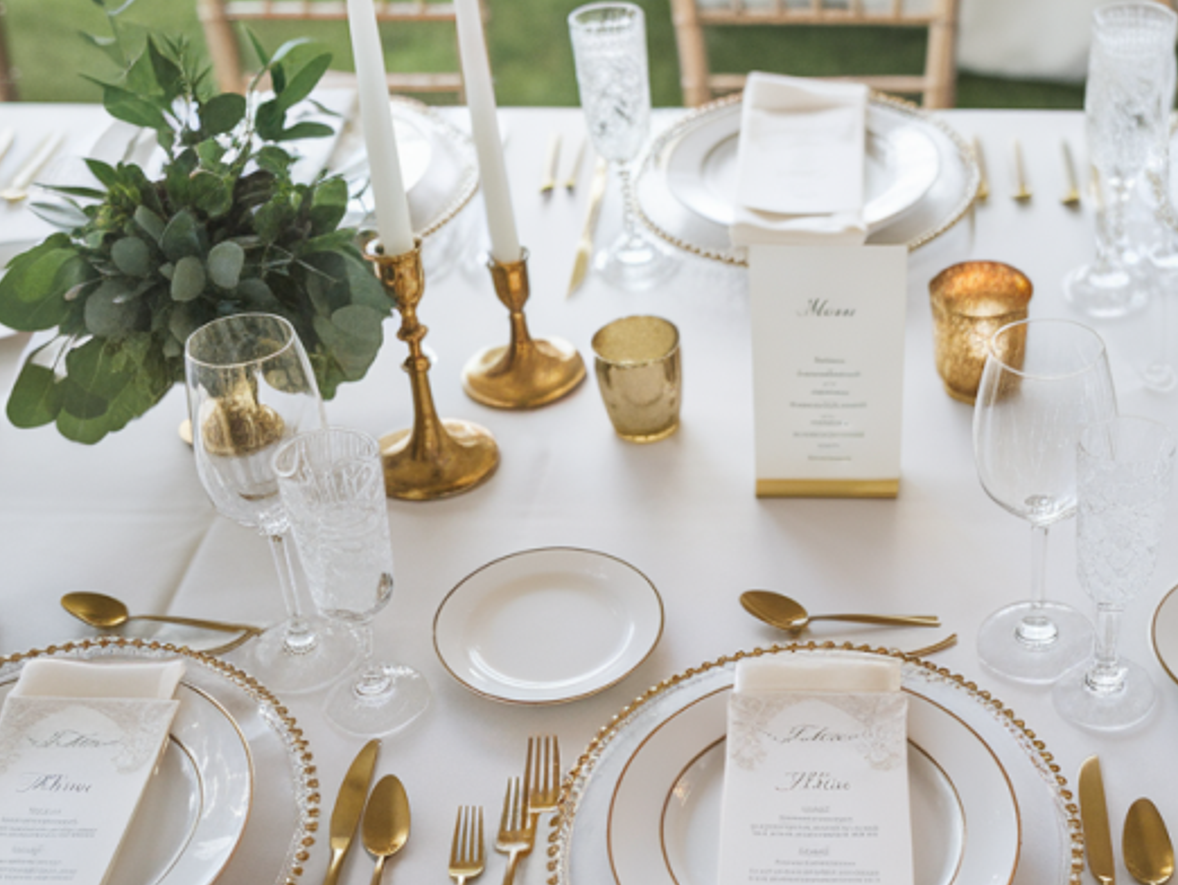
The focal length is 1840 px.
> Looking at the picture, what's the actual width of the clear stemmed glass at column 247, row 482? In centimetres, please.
8.8 cm
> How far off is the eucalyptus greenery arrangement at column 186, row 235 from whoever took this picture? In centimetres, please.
125.2 cm
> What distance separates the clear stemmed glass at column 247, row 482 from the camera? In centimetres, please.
117.7 cm
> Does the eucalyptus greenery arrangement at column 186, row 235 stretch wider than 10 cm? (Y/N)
Y
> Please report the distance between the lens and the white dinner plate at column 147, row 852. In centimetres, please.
107.4 cm
